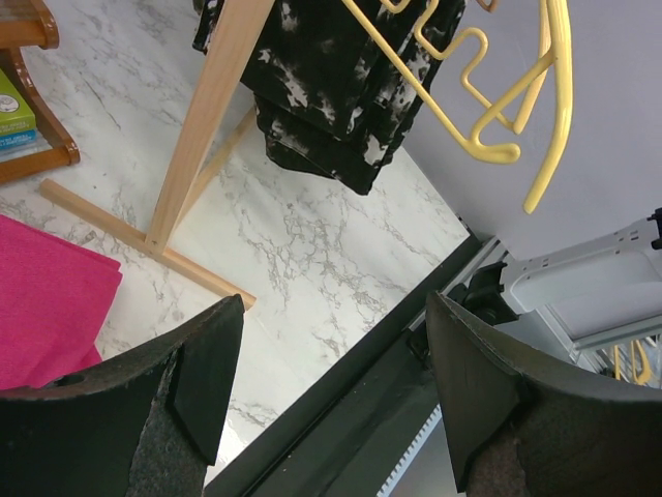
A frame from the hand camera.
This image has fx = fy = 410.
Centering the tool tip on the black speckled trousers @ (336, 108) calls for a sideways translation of 2 millimeters to the right.
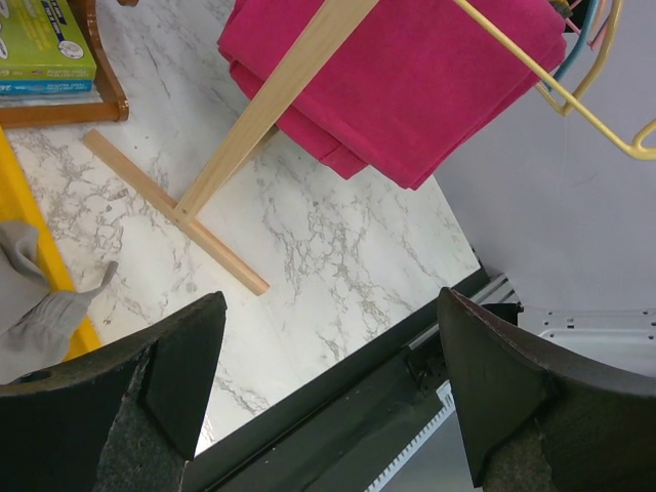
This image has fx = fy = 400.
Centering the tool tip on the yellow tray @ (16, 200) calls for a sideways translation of 276 millimeters to the left.
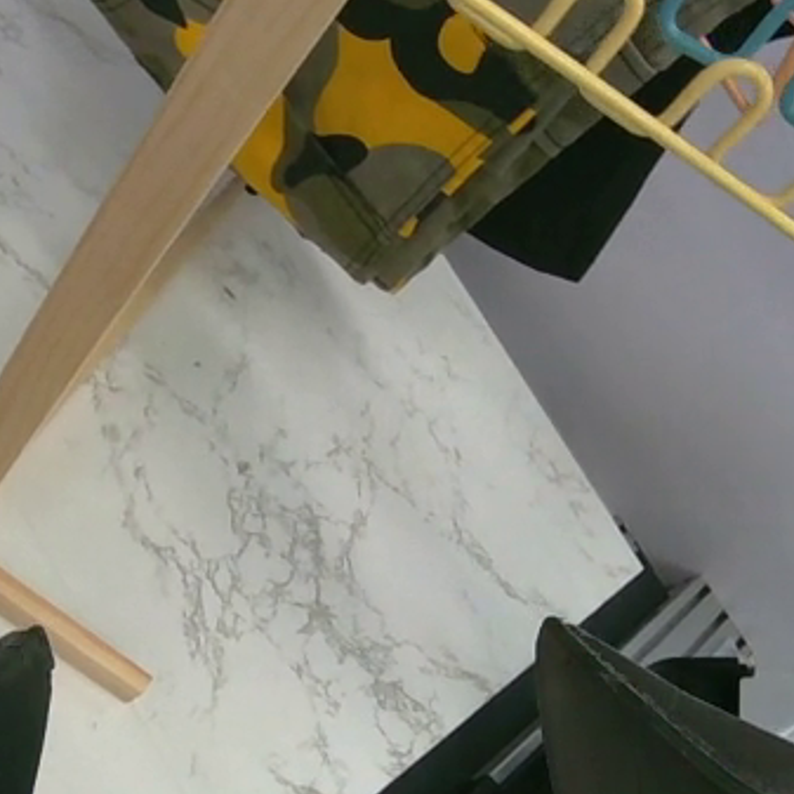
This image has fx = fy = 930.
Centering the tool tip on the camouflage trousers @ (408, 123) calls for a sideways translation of 58 millimeters to the right.
